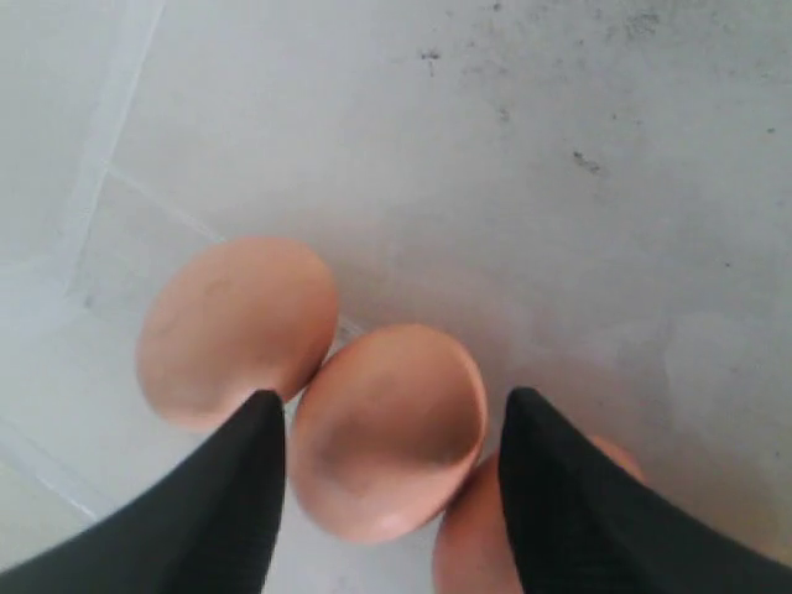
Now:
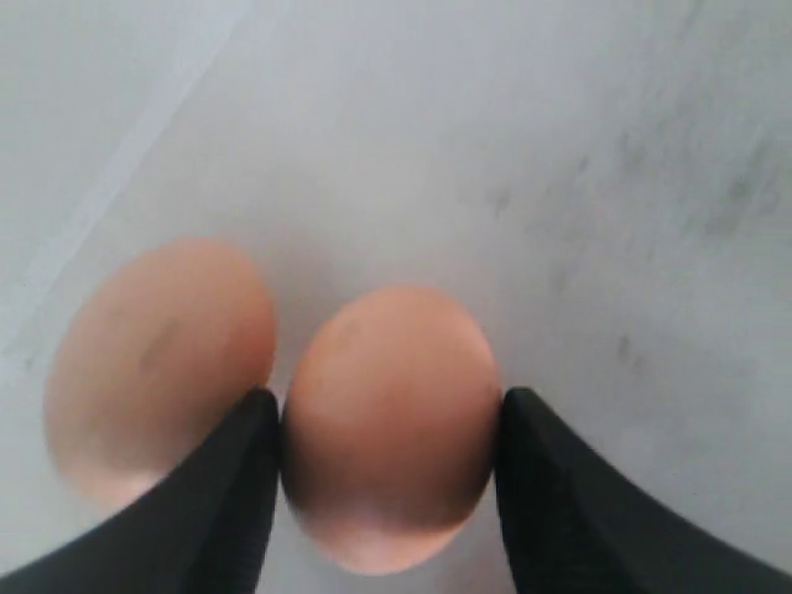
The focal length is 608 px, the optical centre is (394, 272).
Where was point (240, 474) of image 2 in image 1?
on the gripper
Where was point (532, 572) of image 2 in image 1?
on the gripper
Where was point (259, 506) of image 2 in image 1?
on the gripper
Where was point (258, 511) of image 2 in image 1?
on the gripper
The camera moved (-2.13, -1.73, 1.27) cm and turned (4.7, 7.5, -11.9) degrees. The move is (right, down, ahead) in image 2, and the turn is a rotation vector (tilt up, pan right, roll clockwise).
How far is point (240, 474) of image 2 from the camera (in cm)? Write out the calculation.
Match in image 1: it moves with the camera, so can't triangulate
Depth by eye ≈ 9.1 cm
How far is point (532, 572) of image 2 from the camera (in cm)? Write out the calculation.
Match in image 1: it moves with the camera, so can't triangulate
Depth by eye ≈ 9.8 cm
